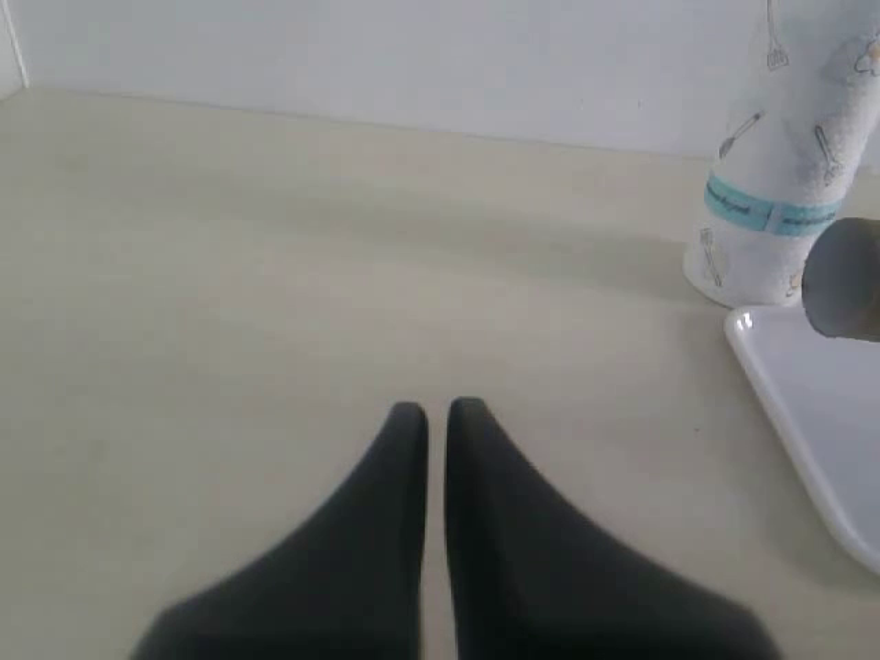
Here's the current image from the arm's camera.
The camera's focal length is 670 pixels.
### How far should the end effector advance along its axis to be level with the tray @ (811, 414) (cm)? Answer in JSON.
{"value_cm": 21.0}

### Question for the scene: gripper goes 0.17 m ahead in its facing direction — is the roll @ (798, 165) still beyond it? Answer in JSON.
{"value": true}

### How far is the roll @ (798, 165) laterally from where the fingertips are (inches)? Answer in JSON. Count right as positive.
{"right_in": 8.0}

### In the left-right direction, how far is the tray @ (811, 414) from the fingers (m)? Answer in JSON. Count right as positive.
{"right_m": 0.192}

